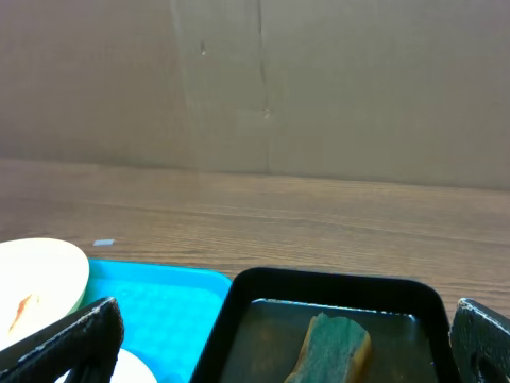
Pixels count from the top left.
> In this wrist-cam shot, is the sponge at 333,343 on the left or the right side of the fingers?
I'd say right.
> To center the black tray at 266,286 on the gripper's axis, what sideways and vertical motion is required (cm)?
Shift 2.0 centimeters to the left and 15.7 centimeters down.
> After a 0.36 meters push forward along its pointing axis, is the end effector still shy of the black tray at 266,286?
no
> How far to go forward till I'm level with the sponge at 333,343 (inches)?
4.7 inches from the fingertips.
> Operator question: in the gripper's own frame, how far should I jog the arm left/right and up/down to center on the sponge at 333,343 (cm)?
The in-plane displacement from the gripper axis to the sponge at 333,343 amounts to 3.6 centimeters to the right and 14.4 centimeters down.
